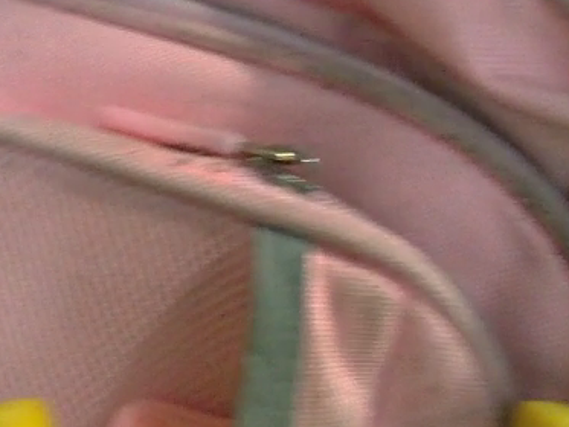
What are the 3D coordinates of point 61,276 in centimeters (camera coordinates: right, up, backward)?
(-3.9, -1.1, -10.4)

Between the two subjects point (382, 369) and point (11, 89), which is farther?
point (11, 89)

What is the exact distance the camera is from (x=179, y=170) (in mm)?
99

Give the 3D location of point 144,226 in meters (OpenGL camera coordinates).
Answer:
(-0.024, -0.002, -0.101)

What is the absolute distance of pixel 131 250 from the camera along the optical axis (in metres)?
0.10

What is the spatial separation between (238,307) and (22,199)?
4.3 centimetres

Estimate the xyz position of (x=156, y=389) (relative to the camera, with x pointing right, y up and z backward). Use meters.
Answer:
(-0.022, -0.030, -0.101)

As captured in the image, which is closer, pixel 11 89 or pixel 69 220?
pixel 69 220

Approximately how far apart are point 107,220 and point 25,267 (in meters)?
0.02

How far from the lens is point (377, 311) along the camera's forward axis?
9.4 centimetres

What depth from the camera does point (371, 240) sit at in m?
0.09

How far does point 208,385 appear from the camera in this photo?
0.327ft

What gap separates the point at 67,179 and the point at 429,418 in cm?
7.2

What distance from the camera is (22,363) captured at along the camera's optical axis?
0.345ft

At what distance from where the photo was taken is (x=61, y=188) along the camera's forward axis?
0.10 metres

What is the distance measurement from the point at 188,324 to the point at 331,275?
2.6 centimetres

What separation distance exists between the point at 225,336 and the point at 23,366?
0.123ft

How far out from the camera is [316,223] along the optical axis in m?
0.09

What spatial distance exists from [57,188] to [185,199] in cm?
2.4

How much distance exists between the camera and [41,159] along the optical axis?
103mm
